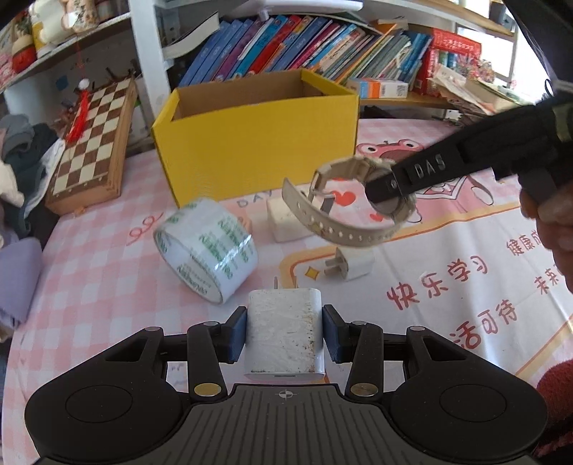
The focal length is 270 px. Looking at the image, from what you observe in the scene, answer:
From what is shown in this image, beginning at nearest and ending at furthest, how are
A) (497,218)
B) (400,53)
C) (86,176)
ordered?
(497,218), (86,176), (400,53)

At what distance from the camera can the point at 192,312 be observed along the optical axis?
22.5 cm

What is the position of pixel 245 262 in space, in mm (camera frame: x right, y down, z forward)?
(-32, 11, 202)

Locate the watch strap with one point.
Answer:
(337,225)

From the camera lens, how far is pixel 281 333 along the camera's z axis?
12.6 cm

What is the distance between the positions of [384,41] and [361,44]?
0.197ft

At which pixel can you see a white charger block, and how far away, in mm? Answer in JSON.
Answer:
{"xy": [285, 333], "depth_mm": 126}

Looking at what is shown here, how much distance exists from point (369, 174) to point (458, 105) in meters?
0.505

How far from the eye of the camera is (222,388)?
6.1 centimetres

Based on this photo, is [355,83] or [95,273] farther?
[355,83]

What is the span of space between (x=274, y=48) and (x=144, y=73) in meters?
0.273

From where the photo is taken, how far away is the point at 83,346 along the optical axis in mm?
195

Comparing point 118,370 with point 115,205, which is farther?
point 115,205

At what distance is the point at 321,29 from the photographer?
0.428 meters

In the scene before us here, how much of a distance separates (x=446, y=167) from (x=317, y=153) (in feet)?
0.794

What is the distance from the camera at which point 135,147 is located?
514mm

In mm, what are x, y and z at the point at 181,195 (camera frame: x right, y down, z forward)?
(-131, -65, 311)

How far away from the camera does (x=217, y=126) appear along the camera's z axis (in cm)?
25.9

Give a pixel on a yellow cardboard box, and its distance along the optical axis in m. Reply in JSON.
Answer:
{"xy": [258, 143], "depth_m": 0.287}

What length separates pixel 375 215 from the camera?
301mm

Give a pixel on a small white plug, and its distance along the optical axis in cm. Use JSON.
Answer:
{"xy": [353, 265], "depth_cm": 22.3}

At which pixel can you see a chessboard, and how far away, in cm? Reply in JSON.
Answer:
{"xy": [93, 143], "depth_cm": 34.2}
